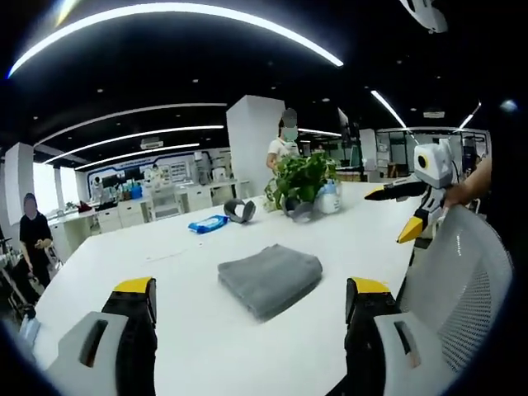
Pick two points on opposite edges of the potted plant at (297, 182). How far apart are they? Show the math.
Real size ≈ 36.0 cm
Edges: (276, 208), (322, 153)
Size in the image = √((322 − 276)² + (208 − 153)²) = 72 px
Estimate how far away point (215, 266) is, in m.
0.452
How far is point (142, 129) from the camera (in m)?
4.042
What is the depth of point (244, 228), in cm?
72.5
